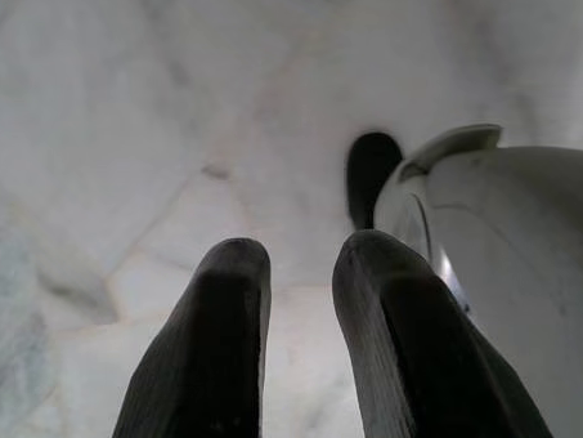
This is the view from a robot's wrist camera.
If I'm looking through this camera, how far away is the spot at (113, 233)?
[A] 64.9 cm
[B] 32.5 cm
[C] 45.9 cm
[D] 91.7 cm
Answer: A
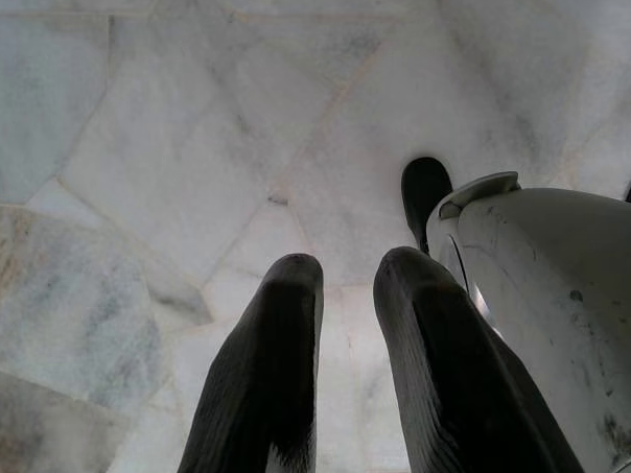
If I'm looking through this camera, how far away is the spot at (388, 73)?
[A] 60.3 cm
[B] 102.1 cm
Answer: A
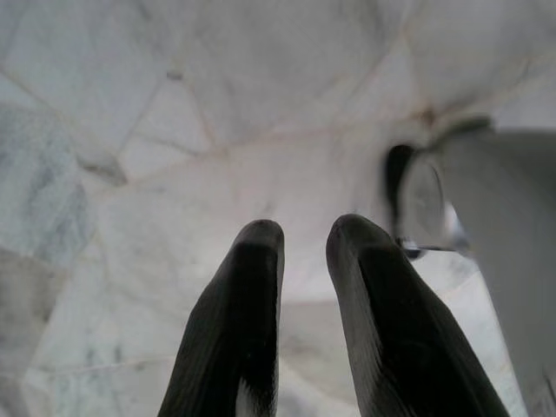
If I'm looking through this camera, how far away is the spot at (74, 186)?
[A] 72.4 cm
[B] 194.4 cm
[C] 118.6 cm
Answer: A
